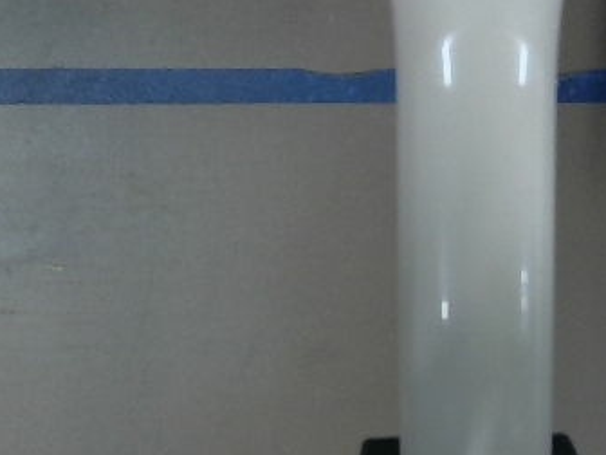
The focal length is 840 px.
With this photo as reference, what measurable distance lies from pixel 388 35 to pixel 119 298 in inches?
4.55

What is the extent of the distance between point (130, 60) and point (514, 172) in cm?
13.9

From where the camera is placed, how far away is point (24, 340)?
274 mm

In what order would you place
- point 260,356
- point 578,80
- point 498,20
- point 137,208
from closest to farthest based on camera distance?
1. point 498,20
2. point 578,80
3. point 137,208
4. point 260,356

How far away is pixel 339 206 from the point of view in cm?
24.7

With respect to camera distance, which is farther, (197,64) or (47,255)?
(47,255)

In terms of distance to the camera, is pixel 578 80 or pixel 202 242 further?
pixel 202 242

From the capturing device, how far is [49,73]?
0.763ft

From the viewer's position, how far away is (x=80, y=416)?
28.8 centimetres

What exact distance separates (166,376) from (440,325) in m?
0.169

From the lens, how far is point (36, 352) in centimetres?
27.6

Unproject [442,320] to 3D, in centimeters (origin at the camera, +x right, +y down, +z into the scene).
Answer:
(2.1, 1.4, 12.5)

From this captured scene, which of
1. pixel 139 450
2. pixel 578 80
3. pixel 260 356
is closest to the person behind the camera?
pixel 578 80

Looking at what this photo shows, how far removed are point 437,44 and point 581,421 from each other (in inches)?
7.92

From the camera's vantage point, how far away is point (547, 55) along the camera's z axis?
0.394 ft

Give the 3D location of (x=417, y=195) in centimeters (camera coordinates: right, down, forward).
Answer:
(1.7, -0.5, 12.5)

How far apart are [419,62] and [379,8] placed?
0.104 meters

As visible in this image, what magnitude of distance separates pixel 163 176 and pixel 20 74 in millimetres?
46

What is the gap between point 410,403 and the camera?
0.432ft

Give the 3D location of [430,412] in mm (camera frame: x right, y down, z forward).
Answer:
(20, 28, 129)

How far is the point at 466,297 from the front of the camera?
123mm

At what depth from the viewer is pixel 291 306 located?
0.264 metres

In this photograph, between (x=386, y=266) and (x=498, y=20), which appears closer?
(x=498, y=20)
